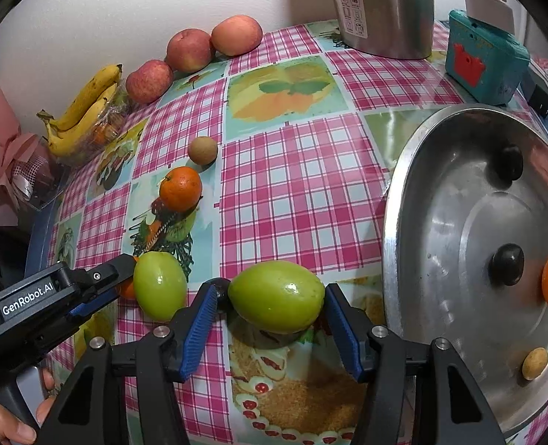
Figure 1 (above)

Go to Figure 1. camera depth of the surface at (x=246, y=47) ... 24.8 cm
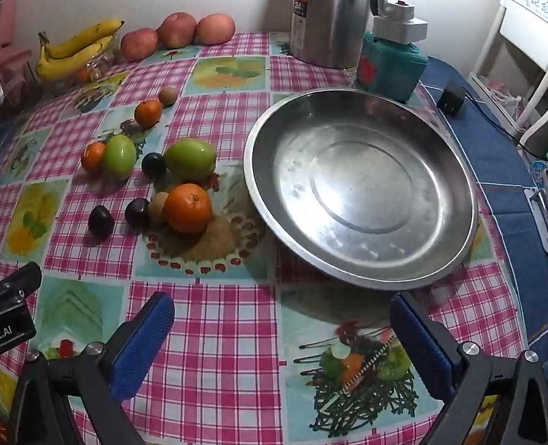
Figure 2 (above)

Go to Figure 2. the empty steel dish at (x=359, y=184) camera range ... 24.1 cm
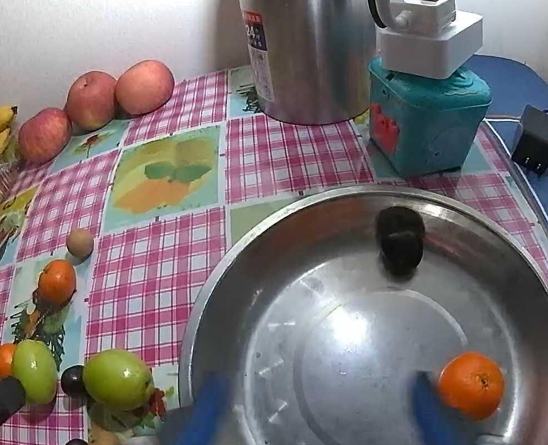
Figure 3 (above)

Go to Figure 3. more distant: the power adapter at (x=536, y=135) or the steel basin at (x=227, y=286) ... the power adapter
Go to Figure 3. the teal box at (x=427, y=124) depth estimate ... 21.8 cm
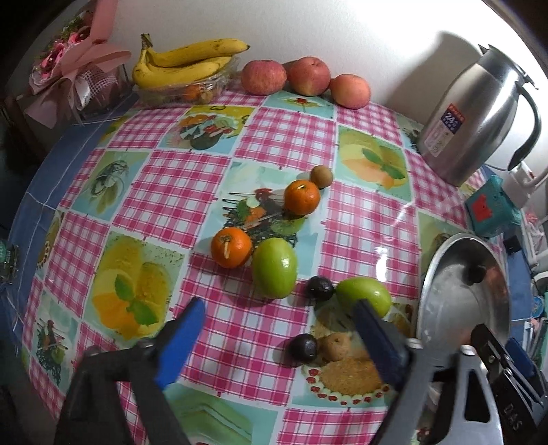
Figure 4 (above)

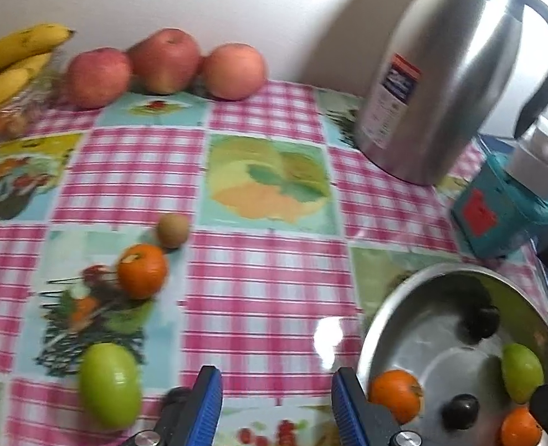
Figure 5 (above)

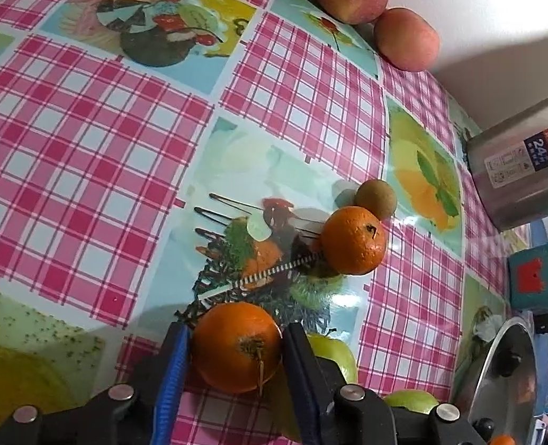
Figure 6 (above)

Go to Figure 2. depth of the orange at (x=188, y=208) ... 18.7 cm
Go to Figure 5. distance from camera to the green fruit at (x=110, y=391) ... 14.6 cm
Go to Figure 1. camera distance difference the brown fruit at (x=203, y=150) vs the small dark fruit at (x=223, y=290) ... 4.7 cm
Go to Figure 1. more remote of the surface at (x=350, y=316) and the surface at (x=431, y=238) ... the surface at (x=431, y=238)
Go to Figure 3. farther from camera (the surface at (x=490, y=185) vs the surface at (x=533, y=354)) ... the surface at (x=490, y=185)
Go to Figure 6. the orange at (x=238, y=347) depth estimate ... 10.5 cm
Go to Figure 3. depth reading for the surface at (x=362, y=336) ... 19.8 cm
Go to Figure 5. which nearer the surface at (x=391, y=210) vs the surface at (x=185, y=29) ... the surface at (x=391, y=210)
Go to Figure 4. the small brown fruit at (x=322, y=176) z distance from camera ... 21.6 cm
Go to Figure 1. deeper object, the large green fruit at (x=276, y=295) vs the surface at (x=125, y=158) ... the surface at (x=125, y=158)
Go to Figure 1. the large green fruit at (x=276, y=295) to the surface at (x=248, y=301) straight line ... 1.6 cm
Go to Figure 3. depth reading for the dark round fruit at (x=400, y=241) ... 21.1 cm
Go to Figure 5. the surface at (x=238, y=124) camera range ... 34.5 cm
